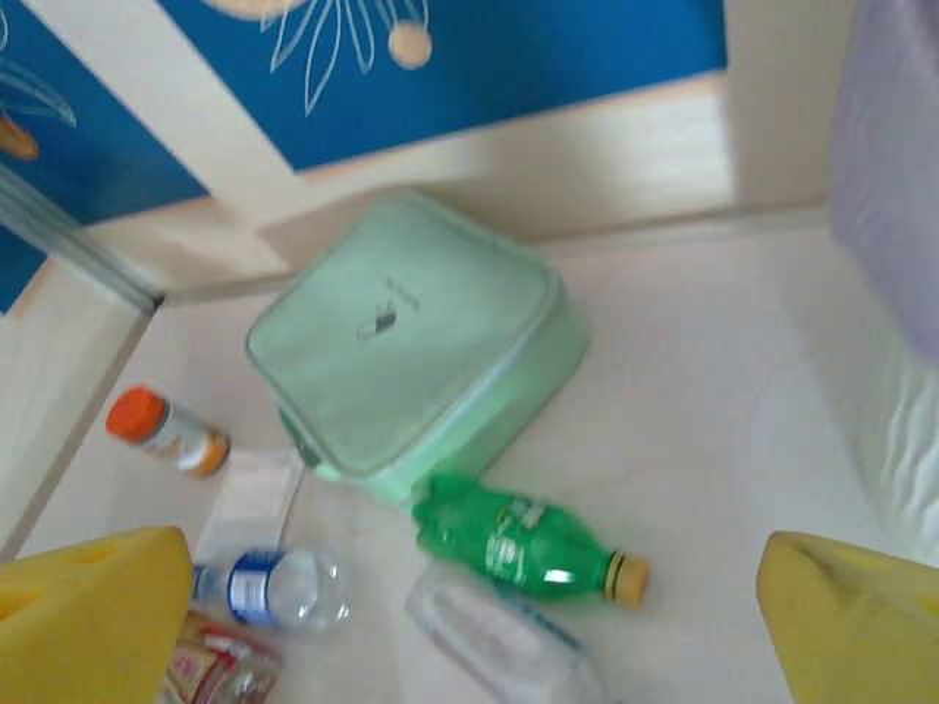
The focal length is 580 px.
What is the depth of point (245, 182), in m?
0.626
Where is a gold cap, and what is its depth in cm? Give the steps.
Location: (627, 572)
Edges: (620, 603), (633, 556)
Apparent size = √((633 − 620)² + (603 − 556)²) = 49 px
Actual size ≈ 2.8 cm
Depth = focal length × actual size / apparent size = 580 × 2.8 / 49 = 33.1 cm
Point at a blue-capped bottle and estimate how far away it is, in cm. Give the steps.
Location: (285, 590)
Edges: (268, 550), (271, 627)
Apparent size = √((271 − 268)² + (627 − 550)²) = 77 px
Actual size ≈ 5.5 cm
Depth = focal length × actual size / apparent size = 580 × 5.5 / 77 = 41.4 cm
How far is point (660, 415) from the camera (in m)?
0.433
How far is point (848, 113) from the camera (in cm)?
17.7
